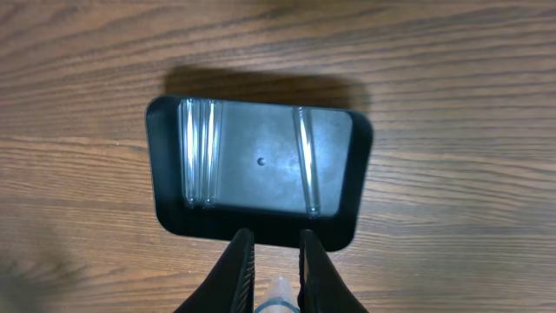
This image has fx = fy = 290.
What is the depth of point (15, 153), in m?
0.301
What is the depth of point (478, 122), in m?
0.249
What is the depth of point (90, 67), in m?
0.263
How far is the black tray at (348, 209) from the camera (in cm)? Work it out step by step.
Physical span ≈ 18.5 cm
Edge pixels: (150, 160), (362, 183)
Span in pixels = √((362 - 150)² + (183 - 160)²) = 213 px
Distance = focal length · physical span / span in pixels = 290 · 18.5 / 213 = 25.2 cm
